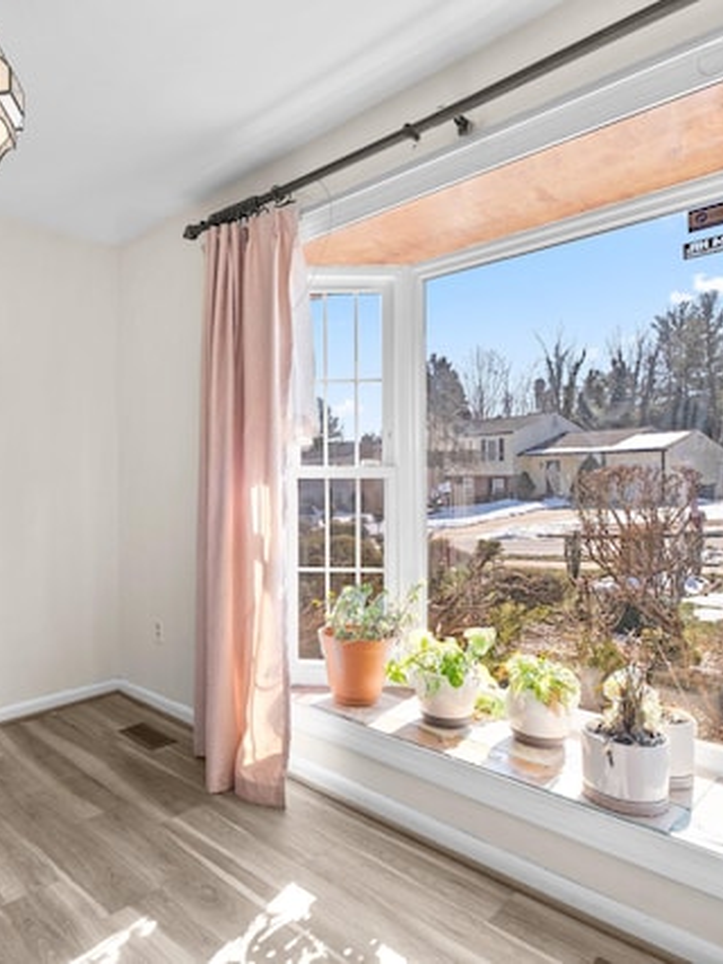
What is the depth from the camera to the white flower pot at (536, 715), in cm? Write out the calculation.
Edges: (506, 710), (575, 710)
Actual span across the line of sight ≈ 21.5 cm
Span in pixels = 575 - 506 = 69 px
Focal length ≈ 630 px
Distance from the camera = focal length · actual span / span in pixels = 630 · 21.5 / 69 = 196.3 cm
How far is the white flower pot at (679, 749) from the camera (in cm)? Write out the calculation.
Edges: (681, 709), (681, 790)
Actual span across the line of sight ≈ 22.3 cm
Span in pixels = 790 - 709 = 81 px
Distance from the camera = focal length · actual span / span in pixels = 630 · 22.3 / 81 = 173.4 cm
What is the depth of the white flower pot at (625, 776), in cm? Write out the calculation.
Edges: (586, 726), (665, 811)
Actual span across the line of sight ≈ 29.5 cm
Span in pixels = √((665 - 586)² + (811 - 726)²) = 116 px
Distance from the camera = focal length · actual span / span in pixels = 630 · 29.5 / 116 = 160.2 cm
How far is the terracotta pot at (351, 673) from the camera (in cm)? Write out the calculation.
Edges: (355, 639), (355, 708)
Actual span across the line of sight ≈ 25.9 cm
Span in pixels = 708 - 639 = 69 px
Distance from the camera = focal length · actual span / span in pixels = 630 · 25.9 / 69 = 236.5 cm
